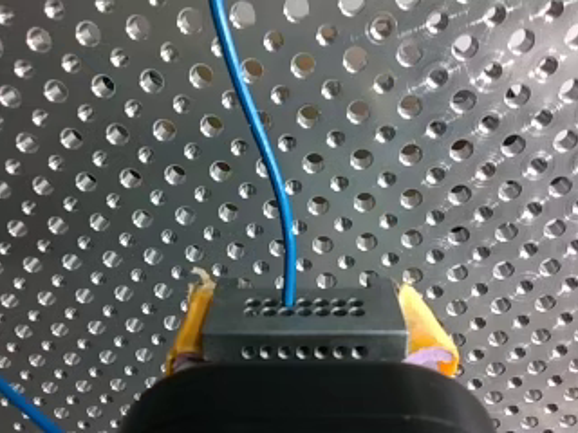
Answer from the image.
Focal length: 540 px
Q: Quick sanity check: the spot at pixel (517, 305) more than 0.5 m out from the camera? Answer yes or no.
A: no
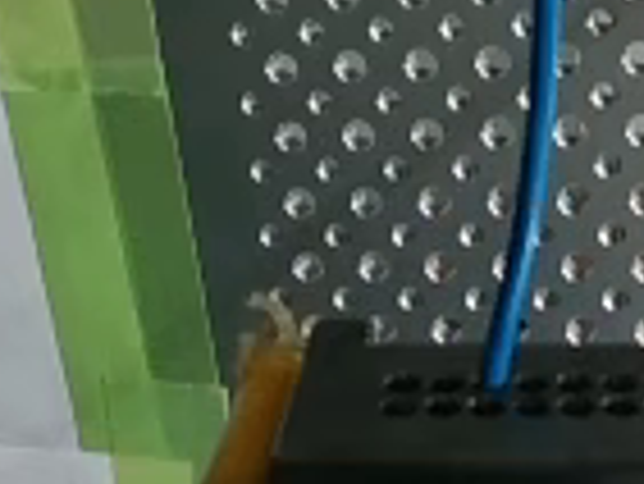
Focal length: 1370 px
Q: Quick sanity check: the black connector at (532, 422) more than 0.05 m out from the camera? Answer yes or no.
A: yes
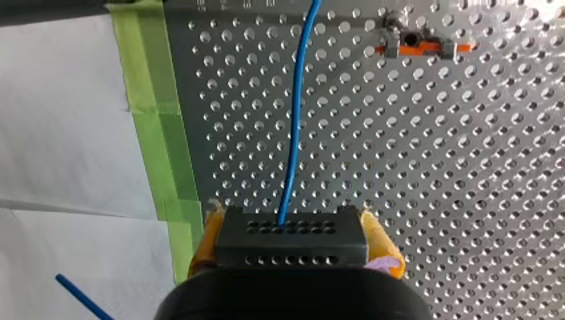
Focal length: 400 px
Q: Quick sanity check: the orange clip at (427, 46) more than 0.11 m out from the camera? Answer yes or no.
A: yes
